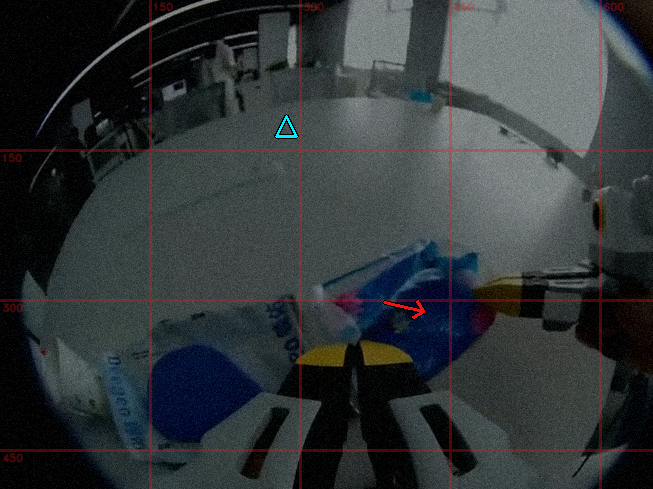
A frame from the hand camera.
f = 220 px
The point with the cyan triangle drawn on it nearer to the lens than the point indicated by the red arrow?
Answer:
Nope.
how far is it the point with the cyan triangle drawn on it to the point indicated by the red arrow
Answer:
About 513 mm.
